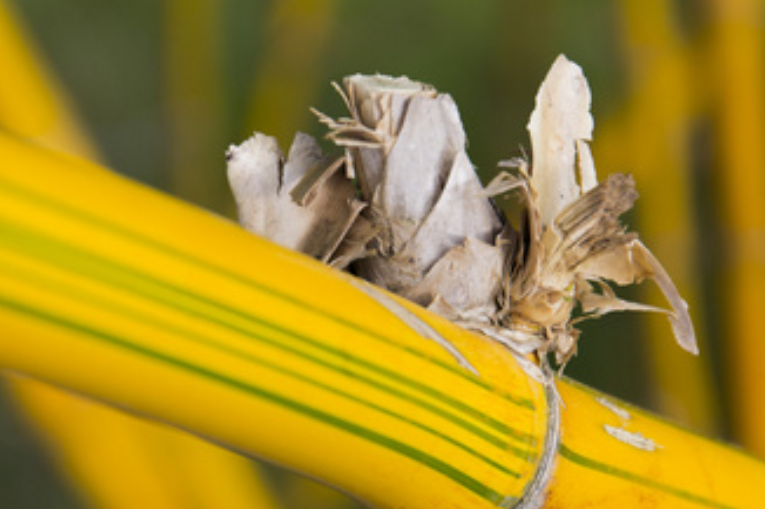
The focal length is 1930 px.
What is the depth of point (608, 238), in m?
0.245
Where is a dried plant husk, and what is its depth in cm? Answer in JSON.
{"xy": [454, 216], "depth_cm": 24.4}
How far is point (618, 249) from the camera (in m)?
0.247
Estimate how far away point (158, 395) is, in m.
0.211
